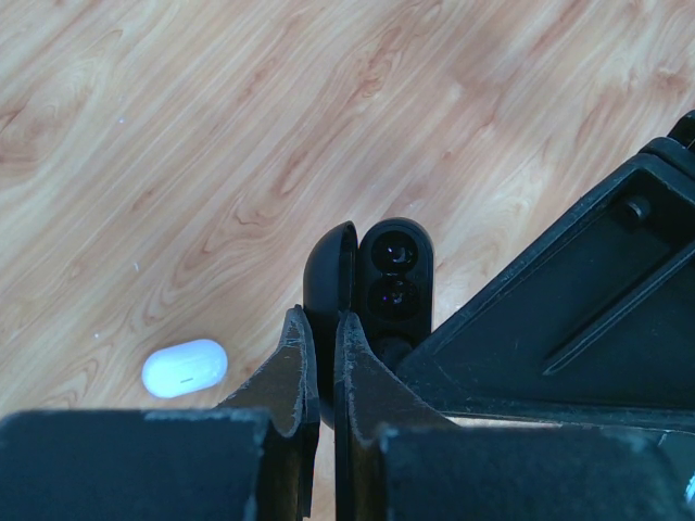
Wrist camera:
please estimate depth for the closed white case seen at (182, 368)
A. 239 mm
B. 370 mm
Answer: B.
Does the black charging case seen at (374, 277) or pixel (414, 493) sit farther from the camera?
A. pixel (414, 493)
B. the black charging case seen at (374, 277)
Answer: B.
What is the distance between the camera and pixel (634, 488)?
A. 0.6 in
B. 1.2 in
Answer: B.
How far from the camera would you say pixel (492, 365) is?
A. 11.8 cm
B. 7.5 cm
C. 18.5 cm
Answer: A.
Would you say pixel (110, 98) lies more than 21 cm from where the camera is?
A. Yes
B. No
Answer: A.
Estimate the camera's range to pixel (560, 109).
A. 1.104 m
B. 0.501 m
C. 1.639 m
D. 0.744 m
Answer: B.
